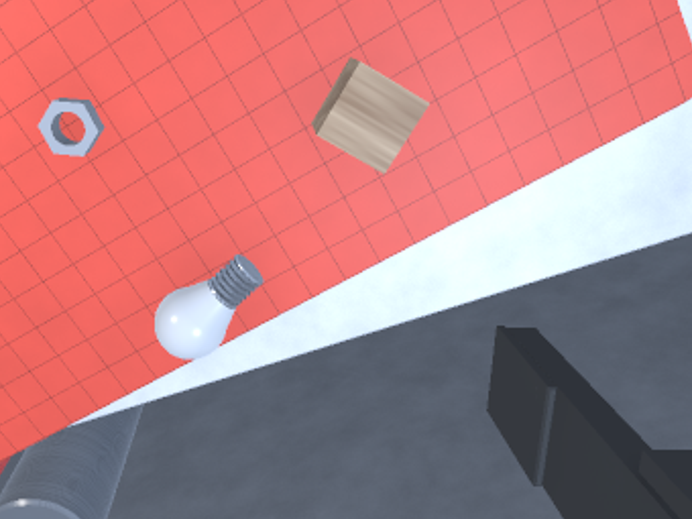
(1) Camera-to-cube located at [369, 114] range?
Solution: 365 millimeters
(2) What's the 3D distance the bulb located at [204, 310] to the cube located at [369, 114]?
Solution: 155 millimeters
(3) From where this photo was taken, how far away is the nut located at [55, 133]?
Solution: 378 millimeters
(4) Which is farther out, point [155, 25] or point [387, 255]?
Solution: Point [387, 255]
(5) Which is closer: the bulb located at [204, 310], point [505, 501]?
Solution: The bulb located at [204, 310]
